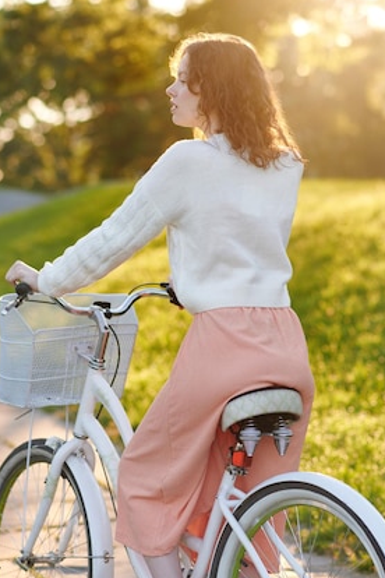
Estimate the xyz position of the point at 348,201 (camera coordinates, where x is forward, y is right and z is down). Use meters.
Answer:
(15.88, 1.72, -0.96)

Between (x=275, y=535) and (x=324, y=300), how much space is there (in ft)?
24.9

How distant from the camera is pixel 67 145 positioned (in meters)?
53.6

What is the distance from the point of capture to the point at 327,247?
12.8 metres

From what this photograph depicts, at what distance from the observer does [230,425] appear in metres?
3.51

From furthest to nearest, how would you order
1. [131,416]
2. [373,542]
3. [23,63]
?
[23,63] > [131,416] > [373,542]

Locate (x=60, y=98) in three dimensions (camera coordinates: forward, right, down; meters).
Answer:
(25.28, -2.32, -3.35)

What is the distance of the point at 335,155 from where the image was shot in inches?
1937

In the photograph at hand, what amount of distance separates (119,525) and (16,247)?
15.9 metres

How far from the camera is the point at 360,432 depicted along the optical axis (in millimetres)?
7318

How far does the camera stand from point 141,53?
22.1m

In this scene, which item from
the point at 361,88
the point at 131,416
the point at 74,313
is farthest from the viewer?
the point at 361,88

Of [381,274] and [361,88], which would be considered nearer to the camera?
[381,274]

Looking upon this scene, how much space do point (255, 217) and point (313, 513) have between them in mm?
776

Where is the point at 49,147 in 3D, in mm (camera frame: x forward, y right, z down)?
(54947, -5474, -5416)

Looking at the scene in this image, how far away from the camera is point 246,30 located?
17569 mm

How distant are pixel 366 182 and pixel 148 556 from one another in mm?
17588

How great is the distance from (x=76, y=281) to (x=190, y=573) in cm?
83

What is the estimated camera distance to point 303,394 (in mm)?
3590

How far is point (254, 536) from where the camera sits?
3.58 m

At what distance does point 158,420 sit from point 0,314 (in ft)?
1.89

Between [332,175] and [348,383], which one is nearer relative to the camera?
[348,383]

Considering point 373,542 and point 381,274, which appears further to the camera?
point 381,274
